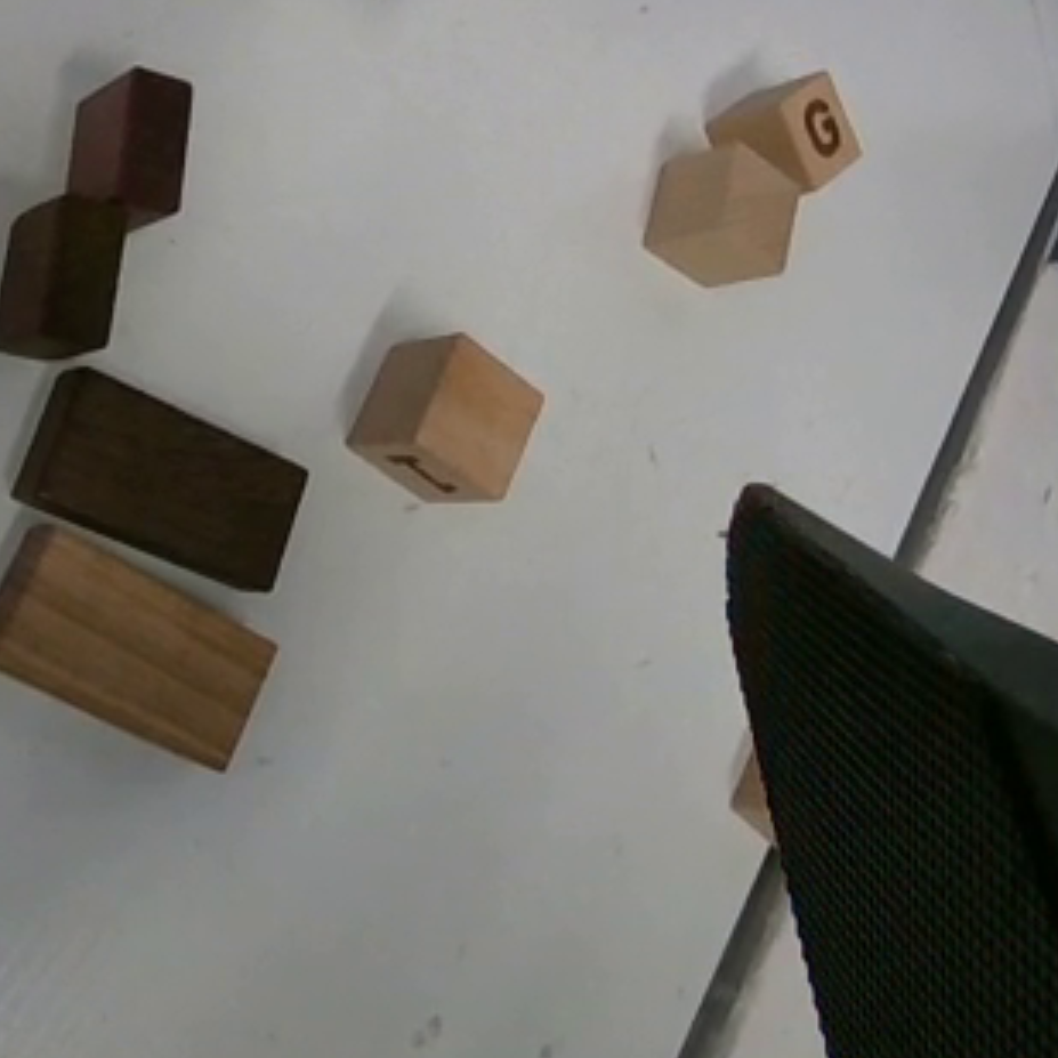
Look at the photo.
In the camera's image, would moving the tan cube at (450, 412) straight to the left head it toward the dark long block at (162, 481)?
yes
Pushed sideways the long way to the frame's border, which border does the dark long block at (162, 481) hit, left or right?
right
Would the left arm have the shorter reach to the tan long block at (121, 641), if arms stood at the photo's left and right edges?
yes
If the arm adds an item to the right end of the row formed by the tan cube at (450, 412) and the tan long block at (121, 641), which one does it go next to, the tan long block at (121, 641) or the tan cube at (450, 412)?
the tan cube
